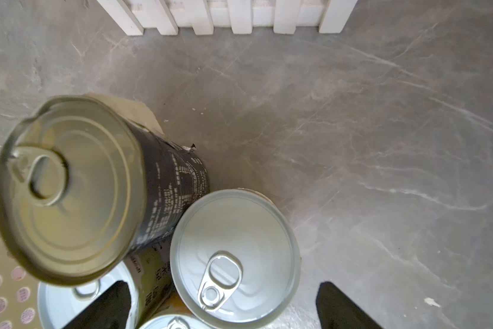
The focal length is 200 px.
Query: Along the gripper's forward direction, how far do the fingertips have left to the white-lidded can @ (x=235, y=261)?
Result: 2.2 centimeters
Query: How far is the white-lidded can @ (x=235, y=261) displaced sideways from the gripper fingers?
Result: right: 0.9 centimeters
